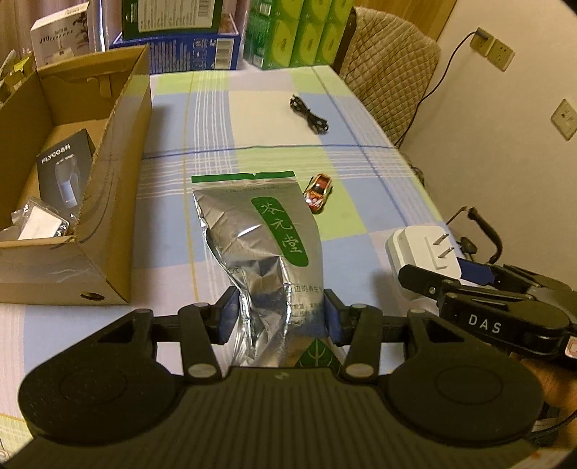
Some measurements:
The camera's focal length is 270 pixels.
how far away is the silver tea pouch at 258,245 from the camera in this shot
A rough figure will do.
About 14 centimetres.
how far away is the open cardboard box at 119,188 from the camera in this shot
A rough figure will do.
About 23 centimetres.
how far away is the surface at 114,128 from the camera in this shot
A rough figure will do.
About 20 centimetres.
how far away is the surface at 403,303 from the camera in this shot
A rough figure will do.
About 30 centimetres.
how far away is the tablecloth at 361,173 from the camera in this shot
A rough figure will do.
About 41 centimetres.
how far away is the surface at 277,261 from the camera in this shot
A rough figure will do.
About 14 centimetres.
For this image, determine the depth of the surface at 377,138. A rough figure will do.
About 49 centimetres.
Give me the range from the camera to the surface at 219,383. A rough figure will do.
About 6 centimetres.
